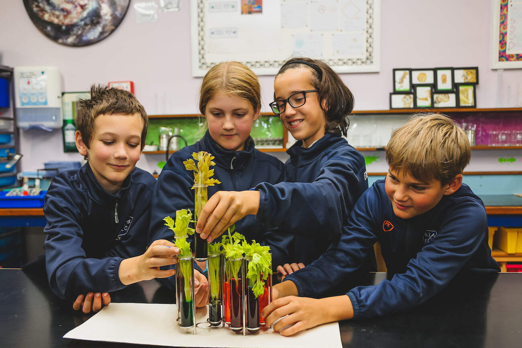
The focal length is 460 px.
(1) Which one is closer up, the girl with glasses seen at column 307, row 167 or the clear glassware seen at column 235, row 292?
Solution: The clear glassware.
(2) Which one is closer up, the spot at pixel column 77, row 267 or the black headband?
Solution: The spot at pixel column 77, row 267.
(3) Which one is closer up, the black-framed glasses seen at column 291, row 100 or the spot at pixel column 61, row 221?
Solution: The spot at pixel column 61, row 221.
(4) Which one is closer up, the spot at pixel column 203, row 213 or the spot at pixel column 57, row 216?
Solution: The spot at pixel column 203, row 213.
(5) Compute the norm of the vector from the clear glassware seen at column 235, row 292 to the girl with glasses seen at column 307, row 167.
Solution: 51.3cm.
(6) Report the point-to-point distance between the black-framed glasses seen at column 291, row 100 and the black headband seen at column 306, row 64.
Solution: 11.6cm.
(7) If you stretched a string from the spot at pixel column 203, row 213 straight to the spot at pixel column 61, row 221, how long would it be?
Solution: 43.4cm.
